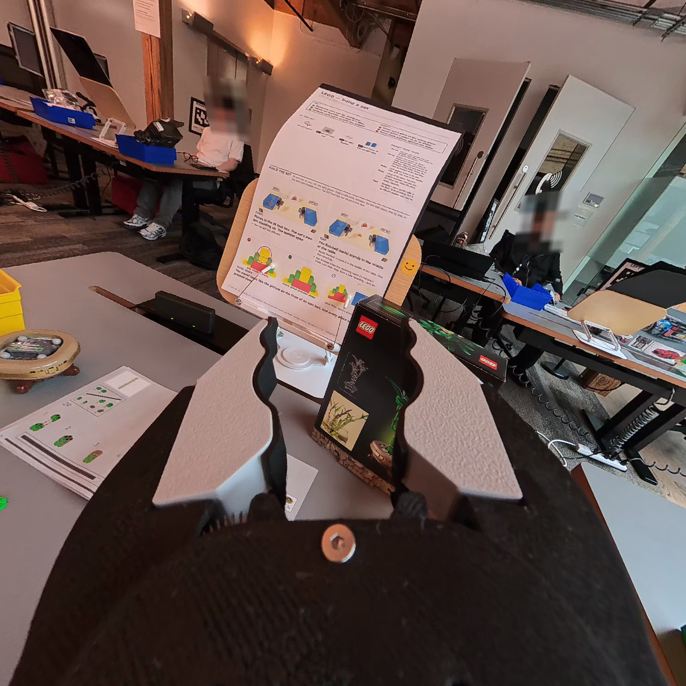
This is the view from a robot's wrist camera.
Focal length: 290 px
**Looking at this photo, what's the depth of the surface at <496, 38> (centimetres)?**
316.4 centimetres

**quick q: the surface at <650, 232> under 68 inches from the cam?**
no

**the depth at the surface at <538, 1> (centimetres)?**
291.8 centimetres

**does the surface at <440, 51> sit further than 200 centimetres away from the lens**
yes

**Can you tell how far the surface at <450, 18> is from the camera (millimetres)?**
3233 millimetres

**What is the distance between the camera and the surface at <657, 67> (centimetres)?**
287.6 centimetres

